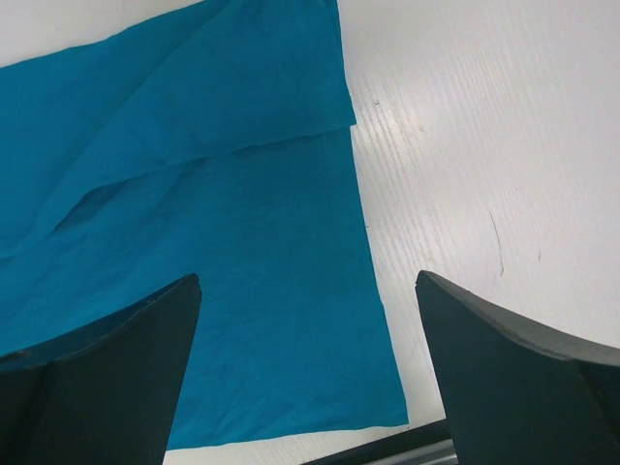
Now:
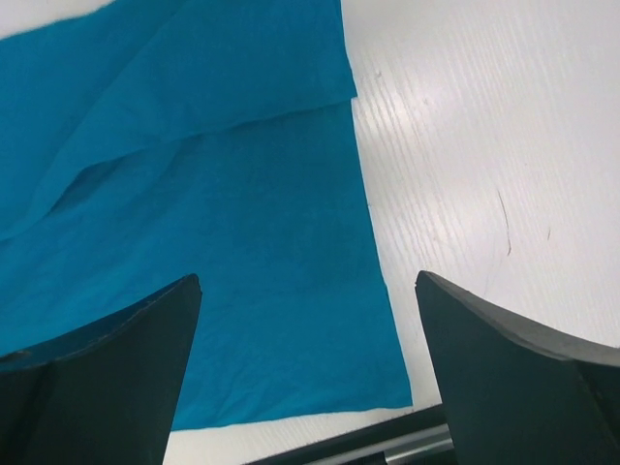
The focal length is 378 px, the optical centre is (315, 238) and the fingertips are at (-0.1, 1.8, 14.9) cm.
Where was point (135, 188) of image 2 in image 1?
[138, 209]
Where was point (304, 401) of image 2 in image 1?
[301, 419]
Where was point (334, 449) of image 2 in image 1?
out of view
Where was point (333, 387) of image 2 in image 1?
[330, 406]
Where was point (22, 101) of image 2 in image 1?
[30, 123]
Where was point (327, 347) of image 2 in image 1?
[324, 365]
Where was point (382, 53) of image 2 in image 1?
[380, 83]
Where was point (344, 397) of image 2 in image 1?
[340, 415]
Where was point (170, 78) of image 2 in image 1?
[176, 104]
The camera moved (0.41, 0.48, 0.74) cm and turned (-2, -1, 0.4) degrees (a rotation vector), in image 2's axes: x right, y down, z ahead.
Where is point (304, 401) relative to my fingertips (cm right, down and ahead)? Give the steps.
Same point in image 1: (301, 419)
Lens distortion: small
With the camera's turn undone = (301, 419) rotated by (2, 1, -0.4) degrees = (309, 403)
Shift in x = 309 − 304 = 5 px, too small to triangulate
Depth by eye ≈ 31.6 cm
Right of the camera = (x − centre x) × depth / focal length = (304 − 315) × 31.6 / 378 = -0.9 cm
Down from the camera = (y − centre y) × depth / focal length = (401 − 238) × 31.6 / 378 = 13.6 cm
Offset = (right, down, depth) − fingertips = (-0.9, 13.6, 31.6) − (-0.1, 1.8, 14.9) = (-0.8, 11.8, 16.7) cm
Is that point where the fingertips would close? no
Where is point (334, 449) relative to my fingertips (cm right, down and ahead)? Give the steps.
Same point in image 1: out of view, so can't triangulate
Depth by eye ≈ 33.2 cm
Right of the camera ≈ 1.7 cm
Down from the camera ≈ 18.7 cm
Offset = (right, down, depth) − fingertips = (1.7, 18.7, 33.2) − (-0.1, 1.8, 14.9) = (1.8, 16.9, 18.3) cm
Is that point where the fingertips would close? no
